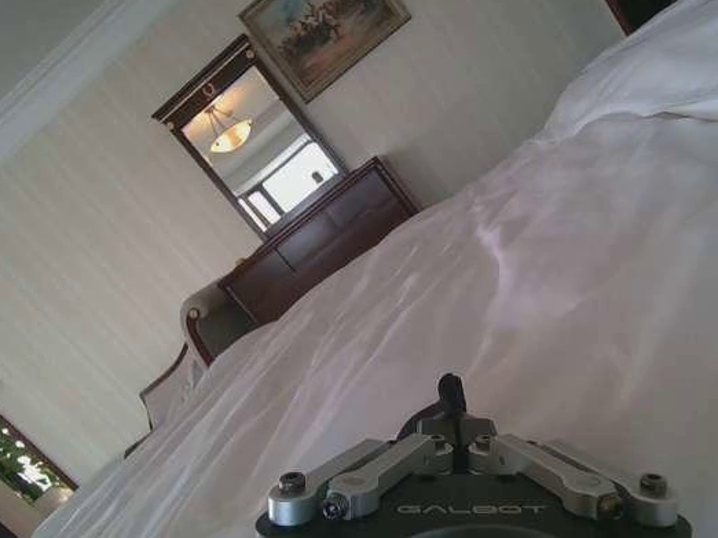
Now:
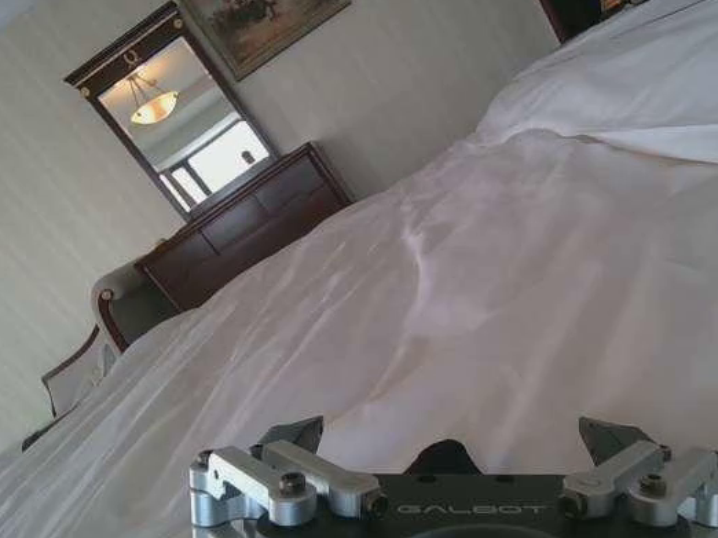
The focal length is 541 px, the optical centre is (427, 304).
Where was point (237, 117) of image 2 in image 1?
[307, 139]
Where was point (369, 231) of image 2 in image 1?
[441, 234]
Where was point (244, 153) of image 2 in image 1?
[313, 173]
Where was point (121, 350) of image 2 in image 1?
[208, 364]
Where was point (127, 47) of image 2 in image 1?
[205, 81]
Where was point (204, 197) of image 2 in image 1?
[278, 217]
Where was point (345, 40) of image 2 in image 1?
[407, 54]
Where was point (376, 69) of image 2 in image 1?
[438, 80]
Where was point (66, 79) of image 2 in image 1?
[153, 115]
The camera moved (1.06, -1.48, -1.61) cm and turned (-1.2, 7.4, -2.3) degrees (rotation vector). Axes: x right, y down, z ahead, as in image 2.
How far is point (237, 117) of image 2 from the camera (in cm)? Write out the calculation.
Same point in image 1: (307, 139)
Lens distortion: small
Corrected for the turn = (307, 139) rotated by (1.2, -7.4, 2.3) degrees = (237, 114)
Parallax in y = 114 - 117 = -3 px, too small to triangulate
Estimated depth ≈ 313.1 cm
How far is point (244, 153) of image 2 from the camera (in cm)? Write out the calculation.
Same point in image 1: (313, 173)
Lens distortion: small
Corrected for the turn = (313, 173) rotated by (1.2, -7.4, 2.3) degrees = (243, 150)
Parallax in y = 150 - 153 = -3 px, too small to triangulate
Estimated depth ≈ 319.5 cm
